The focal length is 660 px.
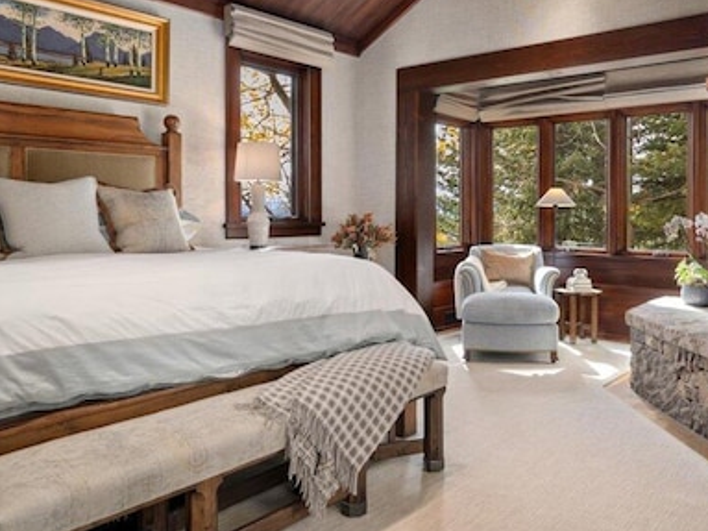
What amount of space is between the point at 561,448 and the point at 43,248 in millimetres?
2652

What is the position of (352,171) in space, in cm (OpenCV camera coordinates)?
(-1, -87, 613)

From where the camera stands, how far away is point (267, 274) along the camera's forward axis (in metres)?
2.92

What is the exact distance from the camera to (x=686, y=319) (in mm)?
3489

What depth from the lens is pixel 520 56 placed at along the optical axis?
4884 mm

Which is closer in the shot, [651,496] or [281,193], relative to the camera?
[651,496]

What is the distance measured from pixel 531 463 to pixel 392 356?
0.82 meters

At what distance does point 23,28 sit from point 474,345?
11.8 ft

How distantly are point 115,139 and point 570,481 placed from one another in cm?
342

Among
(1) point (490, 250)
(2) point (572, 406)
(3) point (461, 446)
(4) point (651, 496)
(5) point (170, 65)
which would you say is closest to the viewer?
(4) point (651, 496)

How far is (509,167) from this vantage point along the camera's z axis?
22.6 feet

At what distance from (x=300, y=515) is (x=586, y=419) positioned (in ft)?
5.90

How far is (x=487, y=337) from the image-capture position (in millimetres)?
4958

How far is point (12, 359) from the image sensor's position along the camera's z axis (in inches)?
85.3

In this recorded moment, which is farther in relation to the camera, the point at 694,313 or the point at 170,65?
the point at 170,65

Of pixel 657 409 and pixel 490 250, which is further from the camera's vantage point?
pixel 490 250

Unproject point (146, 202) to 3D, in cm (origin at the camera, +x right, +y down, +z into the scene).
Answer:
(-115, -36, 391)

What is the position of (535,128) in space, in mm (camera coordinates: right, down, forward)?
(1891, -1427, 6663)

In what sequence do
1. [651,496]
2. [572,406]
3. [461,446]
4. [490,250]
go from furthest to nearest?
[490,250] → [572,406] → [461,446] → [651,496]

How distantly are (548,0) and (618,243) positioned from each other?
247 cm

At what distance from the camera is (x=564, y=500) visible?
8.38 feet

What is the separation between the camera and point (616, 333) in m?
5.88

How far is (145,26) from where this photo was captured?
4.62 m
